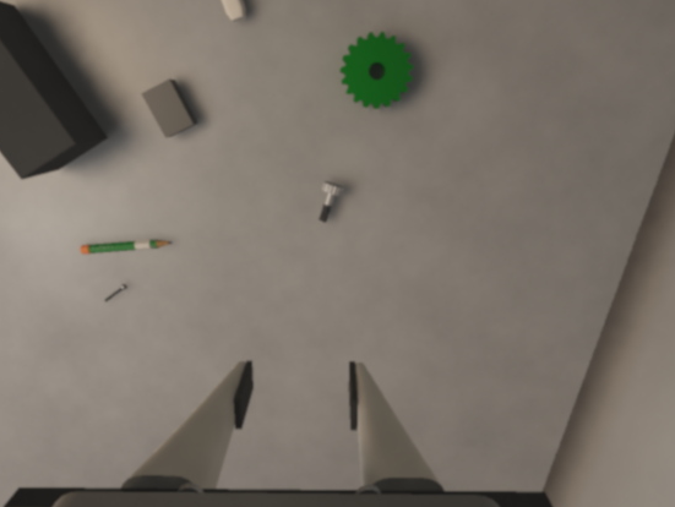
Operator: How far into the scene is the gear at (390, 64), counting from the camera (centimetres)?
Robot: Approx. 38.8 cm.
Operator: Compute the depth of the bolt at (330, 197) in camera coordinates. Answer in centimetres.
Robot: Approx. 43.0 cm.
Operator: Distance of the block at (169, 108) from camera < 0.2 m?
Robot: No.
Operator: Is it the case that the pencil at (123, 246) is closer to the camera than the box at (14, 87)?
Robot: No.
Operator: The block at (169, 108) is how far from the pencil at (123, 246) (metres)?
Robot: Approx. 0.136 m.
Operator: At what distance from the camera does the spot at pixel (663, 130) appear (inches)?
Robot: Approx. 16.8 in.
